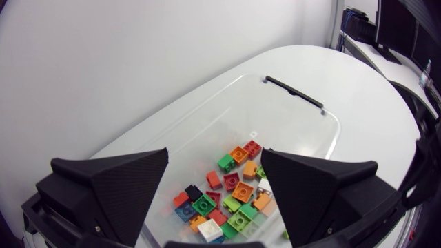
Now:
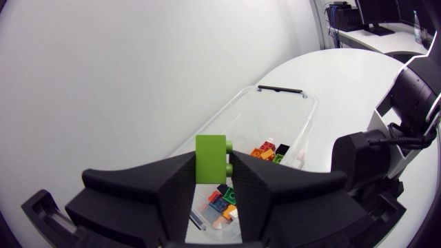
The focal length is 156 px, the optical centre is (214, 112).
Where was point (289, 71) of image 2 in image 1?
[289, 58]
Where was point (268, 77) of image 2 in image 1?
[264, 56]
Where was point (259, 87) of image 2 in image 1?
[266, 79]
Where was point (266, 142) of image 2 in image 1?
[252, 142]
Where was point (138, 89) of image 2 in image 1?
[107, 42]
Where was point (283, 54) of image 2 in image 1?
[285, 36]
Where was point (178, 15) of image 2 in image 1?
out of view
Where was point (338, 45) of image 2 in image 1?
[340, 48]
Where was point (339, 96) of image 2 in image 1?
[338, 106]
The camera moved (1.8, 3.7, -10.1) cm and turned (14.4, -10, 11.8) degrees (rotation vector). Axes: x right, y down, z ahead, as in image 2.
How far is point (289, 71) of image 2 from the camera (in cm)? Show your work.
Same point in image 1: (289, 58)
Lens distortion: too large to triangulate
Depth by eye: about 68.1 cm
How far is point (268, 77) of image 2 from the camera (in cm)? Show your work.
Same point in image 1: (264, 56)
Lens distortion: too large to triangulate
Depth by eye: about 72.5 cm
